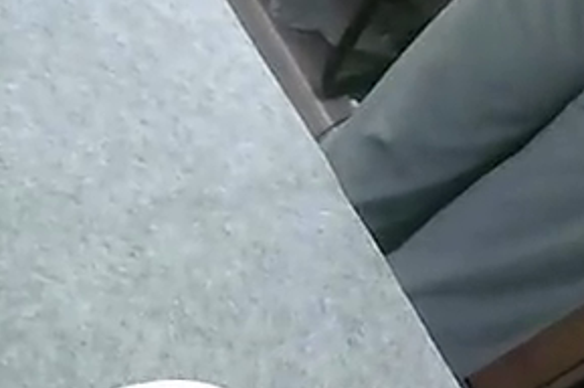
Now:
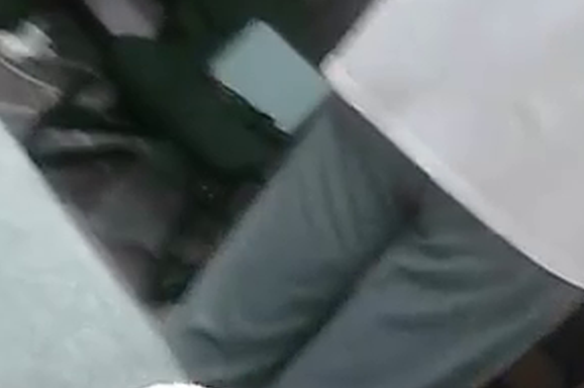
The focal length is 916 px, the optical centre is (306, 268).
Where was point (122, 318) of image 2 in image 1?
[286, 132]
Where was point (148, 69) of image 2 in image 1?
out of view
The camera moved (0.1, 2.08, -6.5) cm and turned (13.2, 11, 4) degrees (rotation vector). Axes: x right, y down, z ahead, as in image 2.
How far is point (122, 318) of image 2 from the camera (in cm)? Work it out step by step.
Match in image 1: (286, 132)
Lens distortion: small
Corrected for the turn = (286, 132) rotated by (-13.2, -11, -4) degrees = (105, 352)
Shift in y = 352 - 318 = 34 px
Pixels from centre = 352 - 268 = 84 px
Depth = (focal length × move down - pixels from centre × move ahead) / shift = (916 × 2.08 - 84 × (-6.5)) / 34 = (1905.28 - (-546)) / 34 = 2451.28 / 34 = 72.1 cm
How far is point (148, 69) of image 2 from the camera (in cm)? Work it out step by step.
Match in image 1: out of view, so can't triangulate
Depth by eye ≈ 201.0 cm
